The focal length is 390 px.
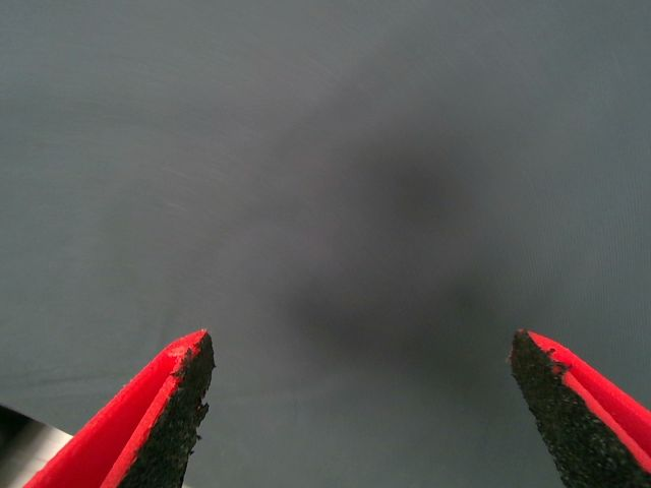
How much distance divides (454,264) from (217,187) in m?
0.11

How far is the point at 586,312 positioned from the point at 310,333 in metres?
0.13

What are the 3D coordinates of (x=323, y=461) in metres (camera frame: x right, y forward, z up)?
(-0.003, 0.214, -0.115)

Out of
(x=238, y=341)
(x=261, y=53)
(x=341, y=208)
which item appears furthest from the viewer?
(x=238, y=341)

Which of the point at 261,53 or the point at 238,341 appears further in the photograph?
the point at 238,341

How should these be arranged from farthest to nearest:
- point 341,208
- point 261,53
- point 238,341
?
point 238,341 > point 341,208 > point 261,53

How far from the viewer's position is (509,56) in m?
0.14

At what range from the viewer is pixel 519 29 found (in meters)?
0.14

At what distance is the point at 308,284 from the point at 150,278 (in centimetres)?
7.2

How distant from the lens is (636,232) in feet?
0.53

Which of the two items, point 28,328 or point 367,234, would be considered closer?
point 367,234

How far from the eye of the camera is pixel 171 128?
154 mm

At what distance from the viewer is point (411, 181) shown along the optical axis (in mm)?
159

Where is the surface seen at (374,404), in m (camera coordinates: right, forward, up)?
(0.023, 0.199, -0.078)

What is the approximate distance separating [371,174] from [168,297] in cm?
10.8

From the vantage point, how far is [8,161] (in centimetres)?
16.1

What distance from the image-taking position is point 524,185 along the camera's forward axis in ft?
0.52

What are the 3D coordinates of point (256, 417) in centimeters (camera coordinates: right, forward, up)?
(-3.8, 20.6, -8.7)

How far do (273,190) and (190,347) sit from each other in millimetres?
91

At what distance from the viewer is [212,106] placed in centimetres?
15.0

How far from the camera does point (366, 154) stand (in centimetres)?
15.5

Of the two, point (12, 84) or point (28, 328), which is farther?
point (28, 328)

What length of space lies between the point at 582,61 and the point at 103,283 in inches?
8.56
